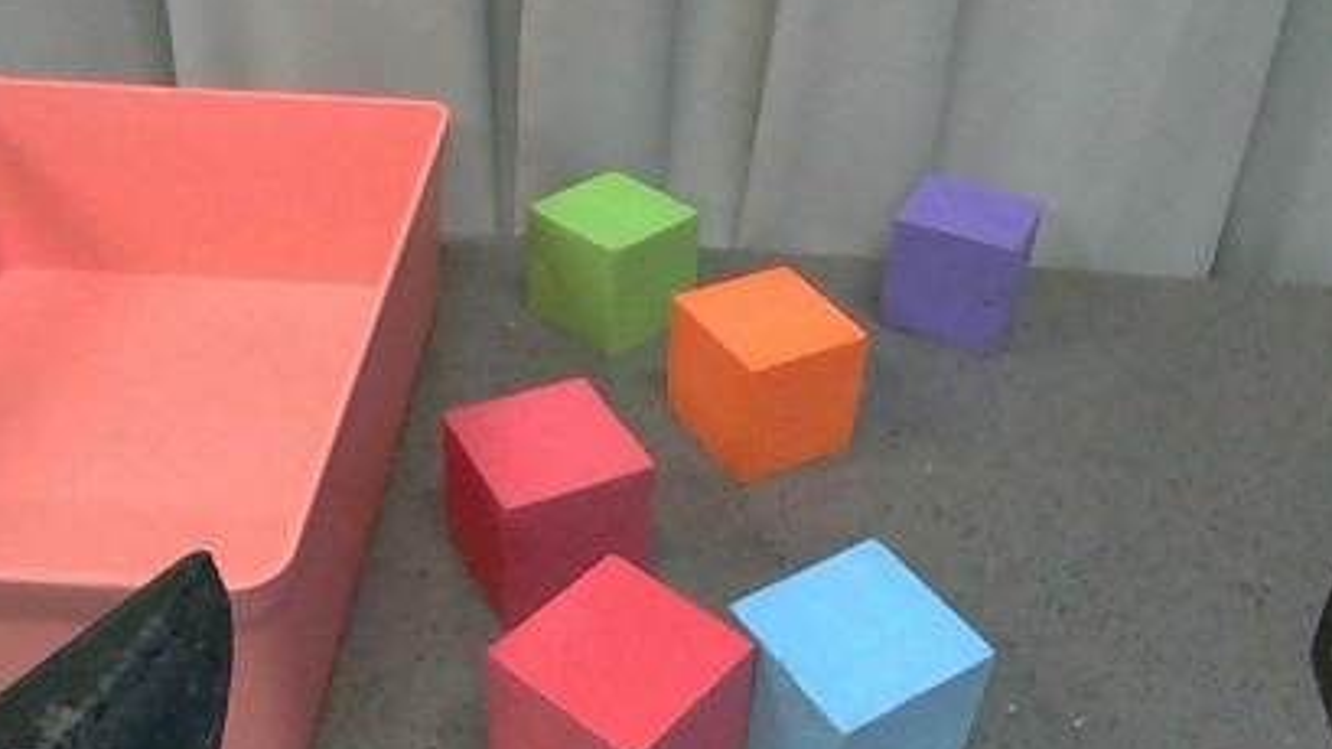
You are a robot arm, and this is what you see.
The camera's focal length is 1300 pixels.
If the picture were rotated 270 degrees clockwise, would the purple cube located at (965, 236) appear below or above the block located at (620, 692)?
Above.
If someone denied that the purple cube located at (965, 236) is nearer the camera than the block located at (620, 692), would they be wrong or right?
Right.
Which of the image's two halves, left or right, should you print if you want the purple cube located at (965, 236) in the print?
Right.
